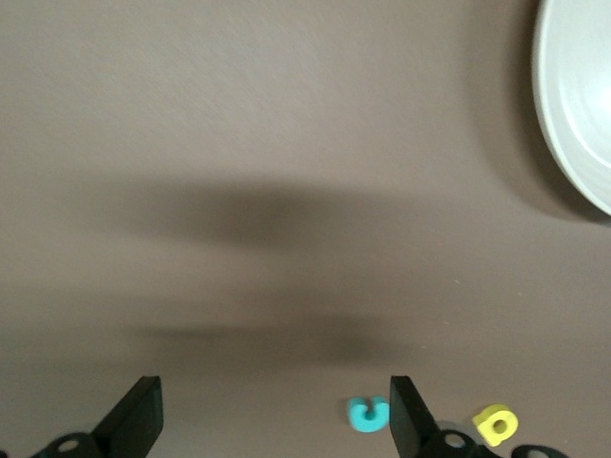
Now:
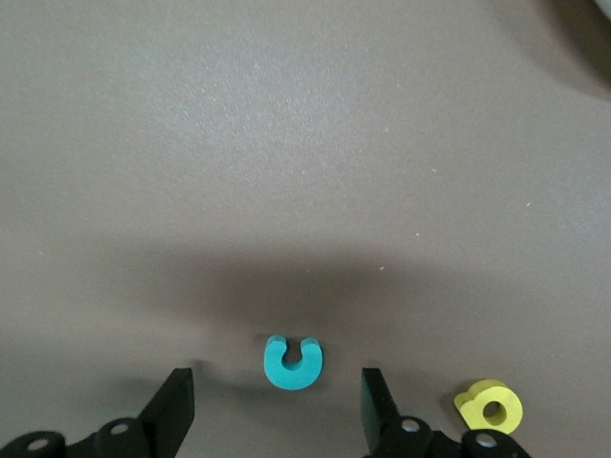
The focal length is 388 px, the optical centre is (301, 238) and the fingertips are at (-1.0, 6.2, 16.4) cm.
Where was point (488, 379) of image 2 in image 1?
[495, 404]
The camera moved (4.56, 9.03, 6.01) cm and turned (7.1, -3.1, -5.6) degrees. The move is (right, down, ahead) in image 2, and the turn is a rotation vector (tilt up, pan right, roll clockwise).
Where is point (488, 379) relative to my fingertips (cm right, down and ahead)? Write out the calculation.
Same point in image 1: (495, 404)
Lens distortion: small
Corrected for the turn = (495, 404) rotated by (-7.1, 3.1, 5.6) degrees = (515, 492)
Parallax in y = 492 - 379 = 113 px
Pixels from centre = 492 - 238 = 254 px
Depth = (focal length * move down - pixels from centre * move ahead) / parallax = (388 * 9.03 - 254 * 6.01) / 113 = (3503.64 - 1526.54) / 113 = 1977.1 / 113 = 17.5 cm
Right of the camera = (x - centre x) * depth / focal length = (488 - 301) * 17.5 / 388 = 8.4 cm
Down from the camera = (y - centre y) * depth / focal length = (379 - 238) * 17.5 / 388 = 6.4 cm
Offset = (right, down, depth) - fingertips = (8.4, 6.4, 17.5) - (-1.0, 6.2, 16.4) = (9.4, 0.2, 1.1) cm
Would the fingertips close on that exact spot? no
